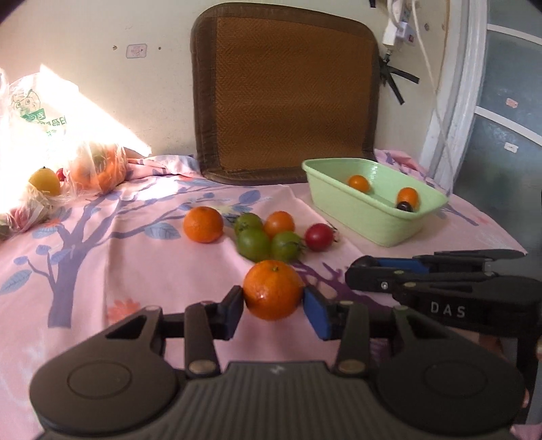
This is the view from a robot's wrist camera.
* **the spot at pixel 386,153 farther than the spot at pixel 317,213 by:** 24.3 cm
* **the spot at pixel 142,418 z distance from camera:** 3.8 cm
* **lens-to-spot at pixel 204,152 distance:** 40.5 cm
